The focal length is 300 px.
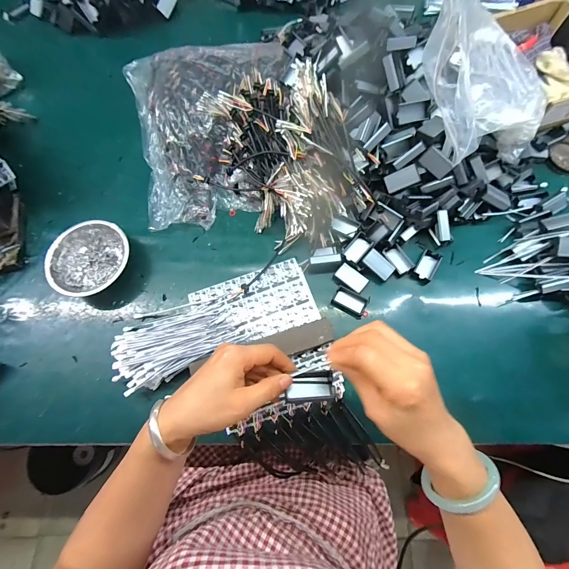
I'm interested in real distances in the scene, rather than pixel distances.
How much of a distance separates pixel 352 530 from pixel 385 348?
31.0 centimetres

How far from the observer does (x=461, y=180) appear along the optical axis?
49.1cm

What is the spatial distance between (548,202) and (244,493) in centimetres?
67.5

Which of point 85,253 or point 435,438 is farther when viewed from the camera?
point 85,253

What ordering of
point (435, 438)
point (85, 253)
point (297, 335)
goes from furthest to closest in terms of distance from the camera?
point (85, 253)
point (297, 335)
point (435, 438)

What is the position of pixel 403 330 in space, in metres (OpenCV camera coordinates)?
(0.182, 0.070, 0.459)

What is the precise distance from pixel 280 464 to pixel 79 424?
1.033ft

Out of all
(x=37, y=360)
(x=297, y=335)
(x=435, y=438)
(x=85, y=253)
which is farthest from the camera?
(x=85, y=253)

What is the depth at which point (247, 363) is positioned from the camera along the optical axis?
0.29m

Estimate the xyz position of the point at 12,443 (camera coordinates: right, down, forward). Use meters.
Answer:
(-0.392, 0.230, 0.434)

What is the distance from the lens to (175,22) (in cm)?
70.5

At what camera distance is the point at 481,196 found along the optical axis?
19.63 inches

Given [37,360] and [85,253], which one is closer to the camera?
[37,360]

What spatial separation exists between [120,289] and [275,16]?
0.74 metres

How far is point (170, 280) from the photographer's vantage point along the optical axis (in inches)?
20.23

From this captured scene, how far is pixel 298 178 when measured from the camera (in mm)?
476

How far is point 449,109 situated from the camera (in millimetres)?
416

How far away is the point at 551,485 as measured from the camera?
1.806 ft

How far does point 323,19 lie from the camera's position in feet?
1.82

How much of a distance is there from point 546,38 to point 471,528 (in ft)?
2.62

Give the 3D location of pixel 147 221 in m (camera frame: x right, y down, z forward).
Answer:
(-0.249, -0.113, 0.547)

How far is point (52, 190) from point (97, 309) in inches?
10.32

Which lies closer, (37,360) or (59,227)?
(37,360)
